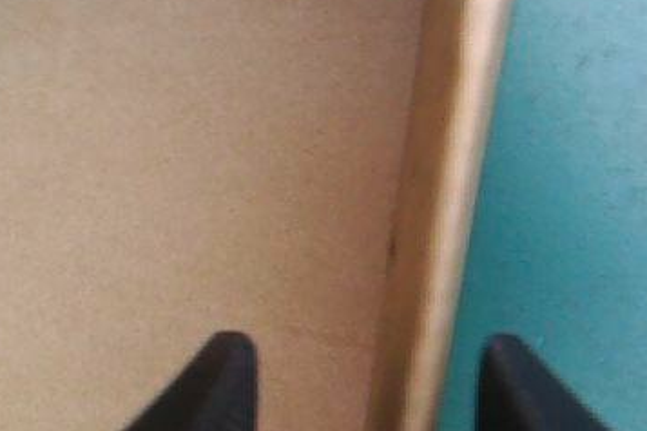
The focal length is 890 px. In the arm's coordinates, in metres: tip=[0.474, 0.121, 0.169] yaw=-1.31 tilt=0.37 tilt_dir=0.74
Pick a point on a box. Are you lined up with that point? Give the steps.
Box: at (136, 40)
Where the gripper would land: (421, 291)
Offset right in the image ≈ -0.068 m
Offset up in the image ≈ 0.056 m
Image right, in the arm's axes = (cos(yaw), sin(yaw)) = (cos(-1.31), sin(-1.31)) = (0.258, -0.966)
Image up, in the arm's axes = (-sin(yaw), cos(yaw)) = (0.966, 0.258)
Move = offset right × image right + offset up × image up = -0.068 × (0.258, -0.966) + 0.056 × (0.966, 0.258) = (0.037, 0.080) m
Goal = tip + move = (0.474, 0.121) + (0.037, 0.080) = (0.511, 0.201) m
Distance to move = √(0.037² + 0.080²) = 0.088 m
Lined up (within 0.02 m)? 0.088 ≥ 0.02, so no
